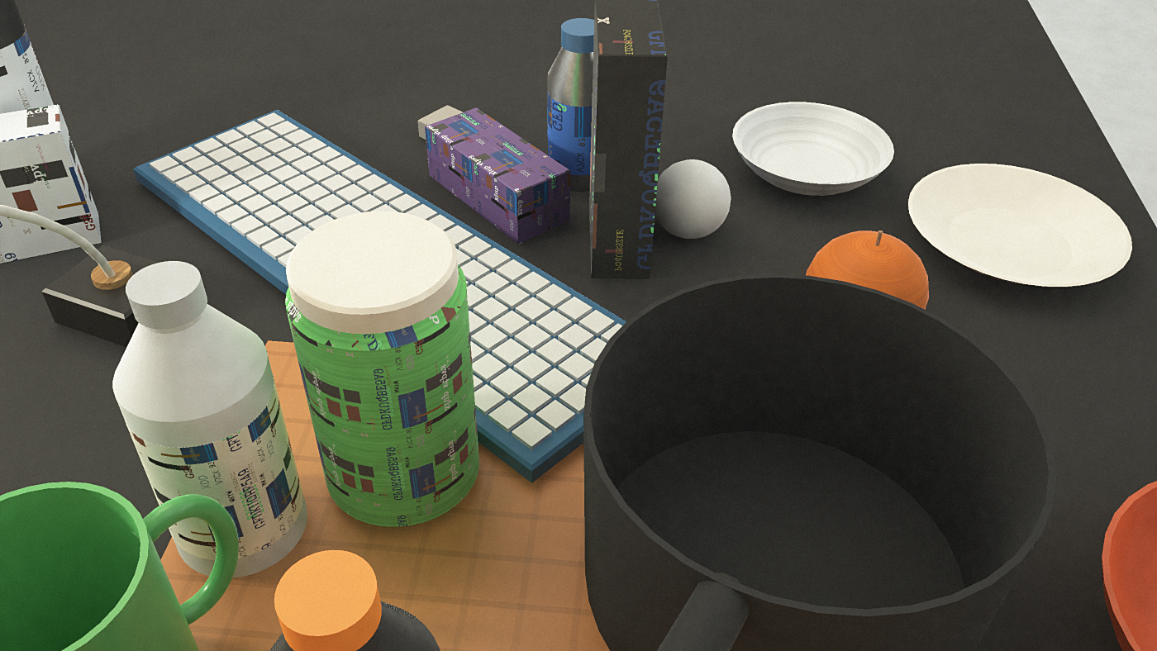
Between the bottle near (208, 419) and the box near (498, 174), the more distant from the lens is the box.
The distance between the camera and the spot at (645, 645) comes out to 43.2cm.
The plate near (1020, 225) sits 74.4cm from the camera.
The z-distance from the camera to the mug near (92, 566) is 44.0cm.
The 3D distance between the box near (498, 174) and the mug near (92, 566) comes to 37.8cm.
The spot at (567, 305) is at a depth of 64.1cm.
The camera is separated from the spot at (937, 121) by 86.8cm.
For the spot at (128, 648) versus the spot at (245, 177), the deeper object is the spot at (245, 177).
